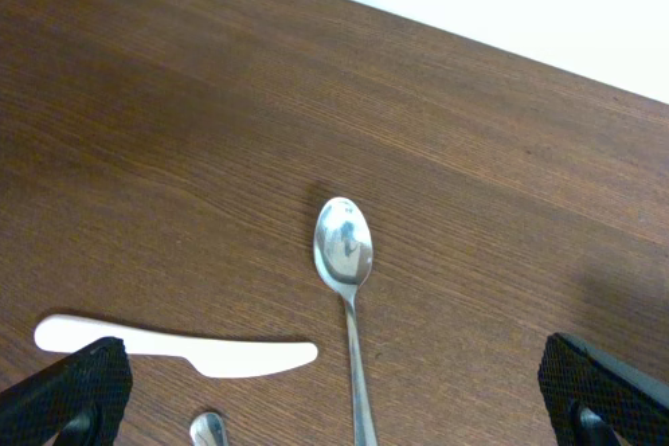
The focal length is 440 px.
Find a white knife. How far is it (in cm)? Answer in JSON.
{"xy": [225, 359], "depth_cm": 27.6}
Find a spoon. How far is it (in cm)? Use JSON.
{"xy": [341, 237], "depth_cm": 29.7}
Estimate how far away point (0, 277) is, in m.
0.292
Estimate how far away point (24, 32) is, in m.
0.389
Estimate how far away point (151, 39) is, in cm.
39.3
